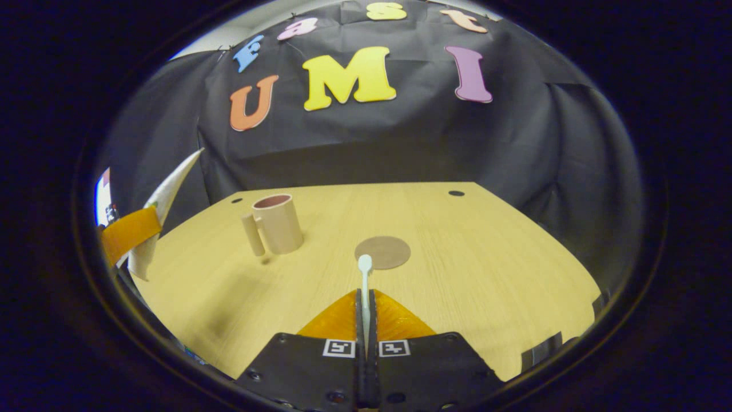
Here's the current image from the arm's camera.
the spot at pixel 436,187 or the spot at pixel 217,265 farther away	the spot at pixel 436,187
larger camera distance the spot at pixel 297,139 or the spot at pixel 503,312	the spot at pixel 297,139
distance camera to the spot at pixel 373,339	3 inches
